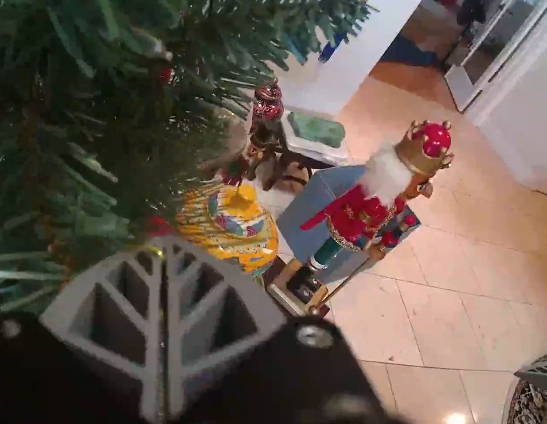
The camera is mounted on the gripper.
Say how far point [504, 36] is from point [257, 257]. [feet] Just the number. 13.2
What is the depth value of point [504, 36]? [feet] Just the number. 12.1
closer one? point [515, 219] / point [375, 316] point [375, 316]
If I'm looking through this camera, how far away is point [193, 91]? [feet] Just the number. 0.7
Tell me how far into the scene point [257, 257] sits, measured from the camera. [feet] Just the number. 1.9
distance camera point [447, 302]
[feet] Just the number. 7.2
Depth reading at point [436, 180]? [feet] Just the number. 9.8
